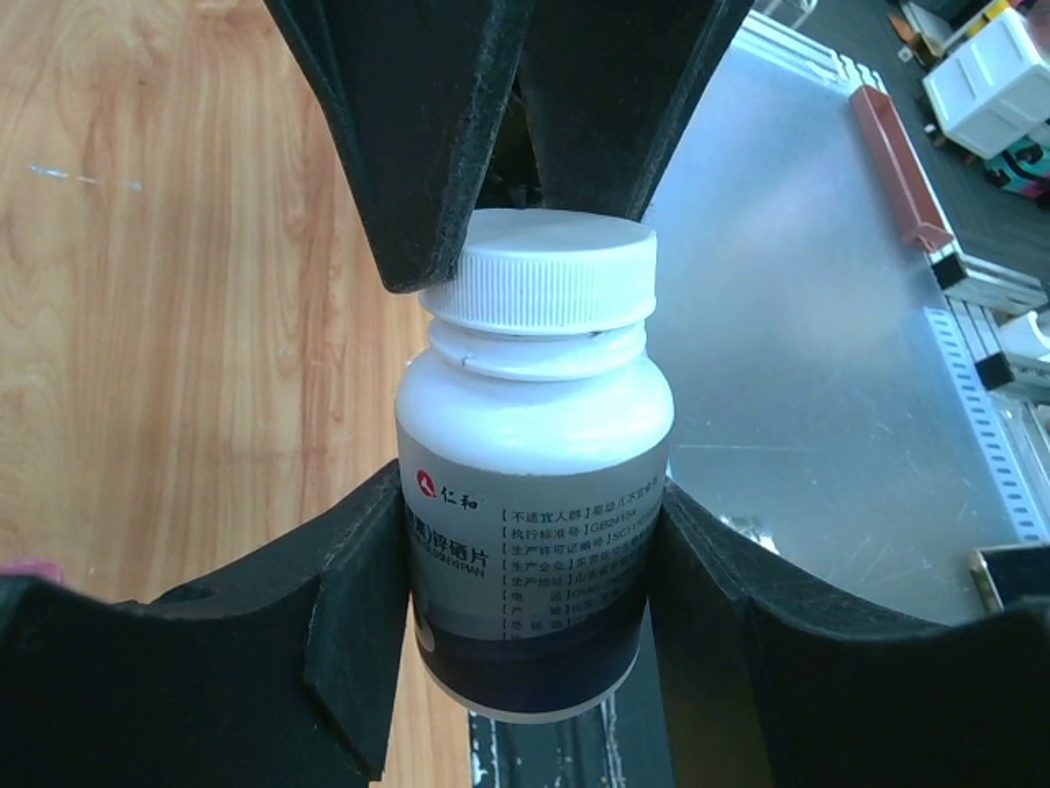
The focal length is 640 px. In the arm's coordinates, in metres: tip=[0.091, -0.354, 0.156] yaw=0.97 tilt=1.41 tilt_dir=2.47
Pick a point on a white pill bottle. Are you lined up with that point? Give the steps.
White pill bottle: pixel (537, 409)
Spot straight below the gripper: (531, 479)
Gap right in the image ~ -0.022 m
Gap up in the image ~ -0.012 m (measured in the arm's xy plane; from this camera angle, the point appears above the landing spot)
Image right, in the arm's axes = (cos(yaw), sin(yaw)) = (cos(0.97), sin(0.97)) = (0.565, 0.825)
Image up, in the arm's axes = (-sin(yaw), cos(yaw)) = (-0.825, 0.565)
Move = gap right * image right + gap up * image up = -0.022 * (0.565, 0.825) + (-0.012) * (-0.825, 0.565) = (-0.003, -0.025) m
Goal = tip + move = (0.091, -0.354) + (-0.003, -0.025) = (0.088, -0.379) m
Distance to move = sqrt((-0.003)**2 + (-0.025)**2) = 0.025 m
Lined up (within 0.02 m)? 0.025 >= 0.02, so no
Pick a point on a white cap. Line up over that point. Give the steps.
White cap: pixel (545, 271)
Spot straight below the gripper: (531, 479)
Gap right in the image ~ -0.028 m (measured in the arm's xy plane; from this camera angle, the point appears right of the landing spot)
Gap up in the image ~ 0.002 m
Image right, in the arm's axes = (cos(yaw), sin(yaw)) = (cos(0.97), sin(0.97)) = (0.565, 0.825)
Image up, in the arm's axes = (-sin(yaw), cos(yaw)) = (-0.825, 0.565)
Move = gap right * image right + gap up * image up = -0.028 * (0.565, 0.825) + 0.002 * (-0.825, 0.565) = (-0.017, -0.022) m
Goal = tip + move = (0.091, -0.354) + (-0.017, -0.022) = (0.074, -0.376) m
Distance to move = sqrt((-0.017)**2 + (-0.022)**2) = 0.028 m
Lined up to begin with (within 0.02 m)? 0.028 >= 0.02, so no
